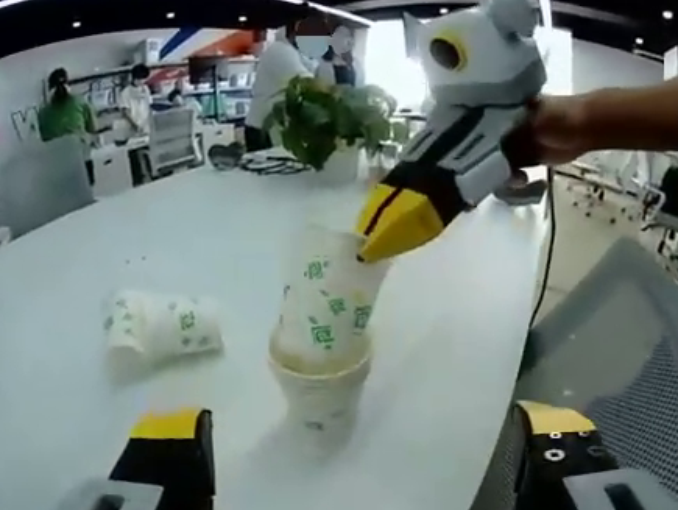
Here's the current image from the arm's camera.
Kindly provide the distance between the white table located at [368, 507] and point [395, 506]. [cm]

2 centimeters.

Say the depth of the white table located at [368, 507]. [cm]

19 centimeters.

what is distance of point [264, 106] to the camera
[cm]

154 centimeters.

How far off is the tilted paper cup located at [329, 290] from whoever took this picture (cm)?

19 centimeters.

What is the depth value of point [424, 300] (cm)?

43 centimeters.

